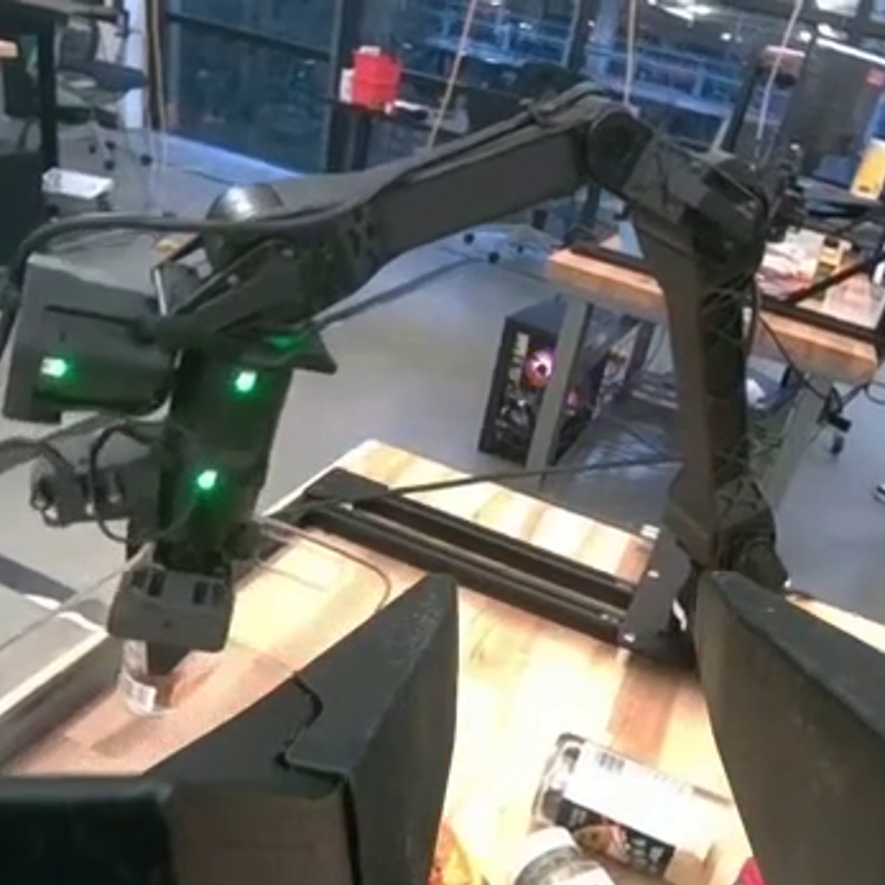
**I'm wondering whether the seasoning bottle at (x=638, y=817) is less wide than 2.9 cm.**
nope

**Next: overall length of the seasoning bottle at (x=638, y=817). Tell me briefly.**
About 10.8 cm, I think.

